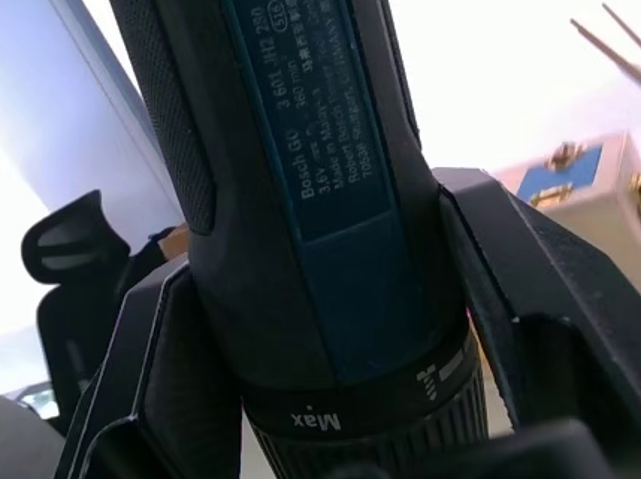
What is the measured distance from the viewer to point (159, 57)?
6.4 centimetres

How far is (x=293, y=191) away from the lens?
0.07 metres

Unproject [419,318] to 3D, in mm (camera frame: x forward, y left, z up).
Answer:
(78, -13, -10)

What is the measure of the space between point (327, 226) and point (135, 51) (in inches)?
1.20

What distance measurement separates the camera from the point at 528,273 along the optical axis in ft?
0.21

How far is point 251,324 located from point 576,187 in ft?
1.33

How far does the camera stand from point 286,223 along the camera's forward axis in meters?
0.07

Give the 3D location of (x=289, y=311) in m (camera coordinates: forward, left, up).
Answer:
(0.073, 0.004, -0.009)

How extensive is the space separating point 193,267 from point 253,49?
3.1cm

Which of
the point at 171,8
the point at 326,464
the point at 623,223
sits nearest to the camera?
the point at 171,8

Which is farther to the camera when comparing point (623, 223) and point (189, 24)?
point (623, 223)

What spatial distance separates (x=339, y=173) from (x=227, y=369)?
0.03 m

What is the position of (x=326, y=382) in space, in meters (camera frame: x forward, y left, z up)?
(0.078, -0.001, -0.018)

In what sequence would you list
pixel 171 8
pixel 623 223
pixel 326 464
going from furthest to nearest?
1. pixel 623 223
2. pixel 326 464
3. pixel 171 8

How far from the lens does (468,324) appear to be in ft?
0.28

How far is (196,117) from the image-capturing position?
6.5 cm

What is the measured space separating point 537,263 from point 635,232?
1.297 feet

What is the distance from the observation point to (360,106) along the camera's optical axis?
0.07 m

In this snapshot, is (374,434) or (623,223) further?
(623,223)

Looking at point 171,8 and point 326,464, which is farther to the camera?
point 326,464

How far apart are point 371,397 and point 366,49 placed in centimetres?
4.5

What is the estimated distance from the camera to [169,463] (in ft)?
0.21

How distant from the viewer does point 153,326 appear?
72 millimetres
